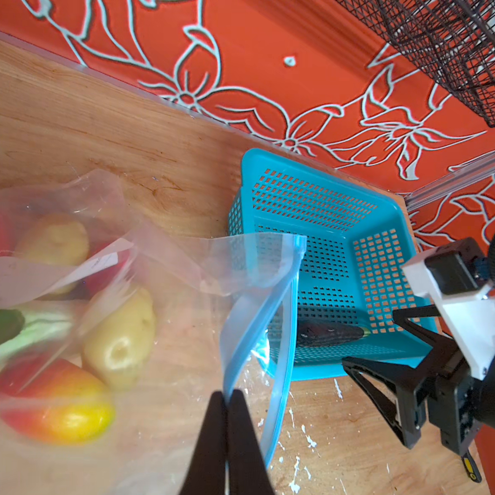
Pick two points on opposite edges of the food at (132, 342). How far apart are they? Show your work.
Actual size ≈ 4.9 cm
Edge pixels: (104, 319), (149, 355)
Size in pixels = √((149 − 104)² + (355 − 319)²) = 58 px
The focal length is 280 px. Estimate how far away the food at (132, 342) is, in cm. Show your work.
Distance from the camera = focal length × actual size ÷ size in pixels = 280 × 4.9 ÷ 58 = 23.7 cm
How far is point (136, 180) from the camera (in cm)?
39.1
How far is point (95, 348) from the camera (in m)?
0.223
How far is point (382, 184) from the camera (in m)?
0.757
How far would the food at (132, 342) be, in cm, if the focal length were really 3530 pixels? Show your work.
Distance from the camera = focal length × actual size ÷ size in pixels = 3530 × 4.9 ÷ 58 = 298.2 cm
